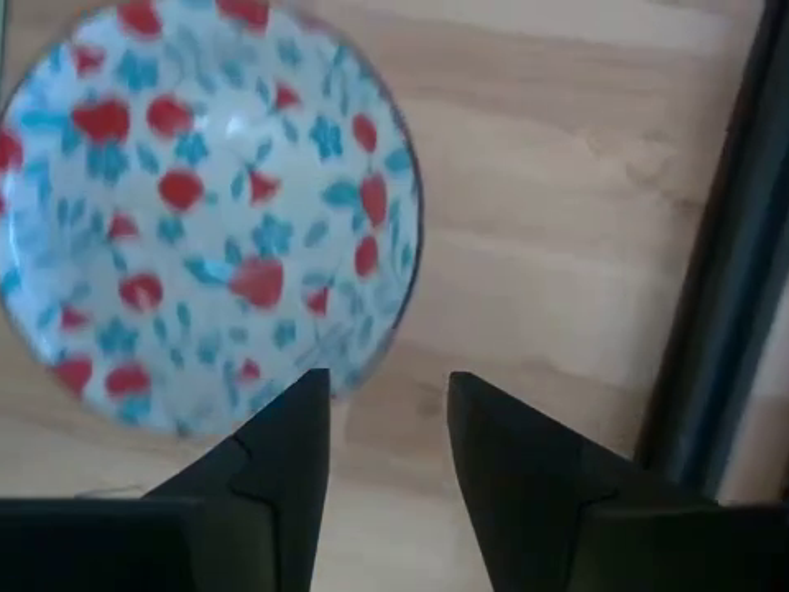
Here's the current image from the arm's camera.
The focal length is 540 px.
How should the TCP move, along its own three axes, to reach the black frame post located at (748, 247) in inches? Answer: right 4.8, up 0.5, forward 2.7
